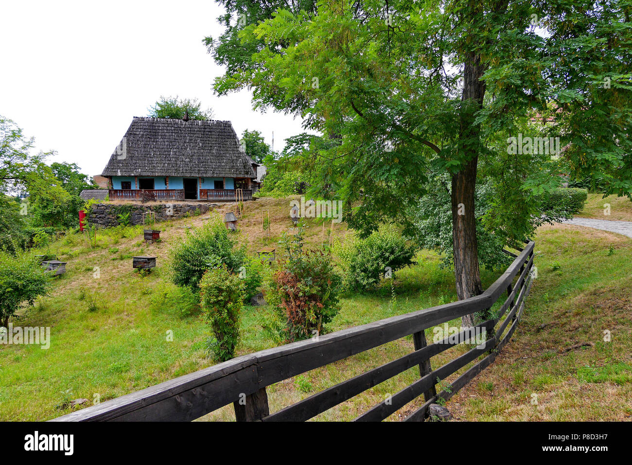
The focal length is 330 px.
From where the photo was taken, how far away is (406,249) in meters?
12.4

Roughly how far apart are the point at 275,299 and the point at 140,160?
1013 inches

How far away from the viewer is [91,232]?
2095 cm

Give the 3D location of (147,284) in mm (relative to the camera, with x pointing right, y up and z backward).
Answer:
(-7383, -2263, -14461)

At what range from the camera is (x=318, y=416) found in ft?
13.0

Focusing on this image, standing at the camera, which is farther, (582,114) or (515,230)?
(515,230)

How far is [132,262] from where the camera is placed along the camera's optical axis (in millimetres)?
16469

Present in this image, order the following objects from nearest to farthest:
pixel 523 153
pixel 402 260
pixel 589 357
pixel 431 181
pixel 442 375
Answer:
pixel 442 375
pixel 589 357
pixel 523 153
pixel 431 181
pixel 402 260

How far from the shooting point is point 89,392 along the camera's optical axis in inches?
254

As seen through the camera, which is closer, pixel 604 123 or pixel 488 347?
pixel 604 123

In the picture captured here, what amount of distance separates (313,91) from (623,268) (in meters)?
9.01

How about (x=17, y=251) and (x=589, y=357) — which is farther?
(x=17, y=251)

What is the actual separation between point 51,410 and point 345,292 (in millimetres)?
9158

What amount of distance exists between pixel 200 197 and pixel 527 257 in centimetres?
2491

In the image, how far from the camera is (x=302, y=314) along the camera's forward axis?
21.6 ft

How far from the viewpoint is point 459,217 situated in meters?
6.43

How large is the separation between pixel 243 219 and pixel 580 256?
1789cm

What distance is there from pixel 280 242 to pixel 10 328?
37.0 feet

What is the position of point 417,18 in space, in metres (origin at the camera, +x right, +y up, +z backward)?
(1.92, 4.02, -6.23)

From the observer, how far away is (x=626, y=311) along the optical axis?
18.0 feet

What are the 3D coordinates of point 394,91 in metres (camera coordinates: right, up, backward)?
(1.55, 2.80, -6.55)

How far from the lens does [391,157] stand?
17.4ft

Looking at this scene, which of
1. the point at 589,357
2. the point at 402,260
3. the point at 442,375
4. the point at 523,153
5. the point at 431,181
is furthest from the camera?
the point at 402,260
